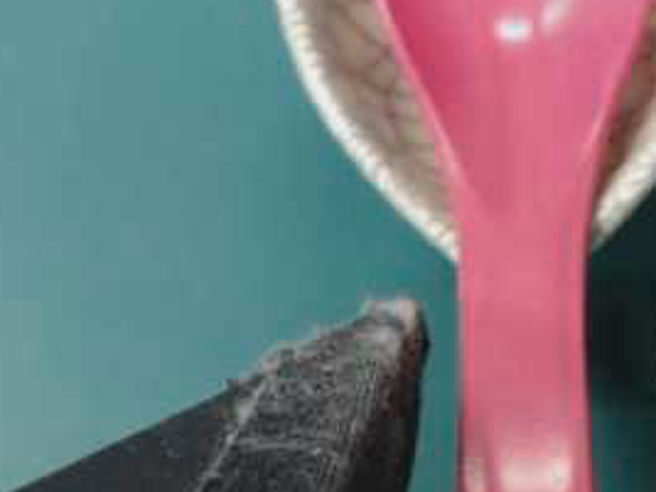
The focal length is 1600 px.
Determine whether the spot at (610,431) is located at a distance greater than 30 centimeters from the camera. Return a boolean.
False
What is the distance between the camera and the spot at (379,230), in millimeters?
203 millimeters.
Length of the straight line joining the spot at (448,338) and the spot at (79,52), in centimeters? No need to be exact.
7 centimeters.
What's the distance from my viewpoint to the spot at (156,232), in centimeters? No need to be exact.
21 centimeters.
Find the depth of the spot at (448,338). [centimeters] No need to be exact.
19 centimeters.
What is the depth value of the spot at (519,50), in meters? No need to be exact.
0.19 meters.
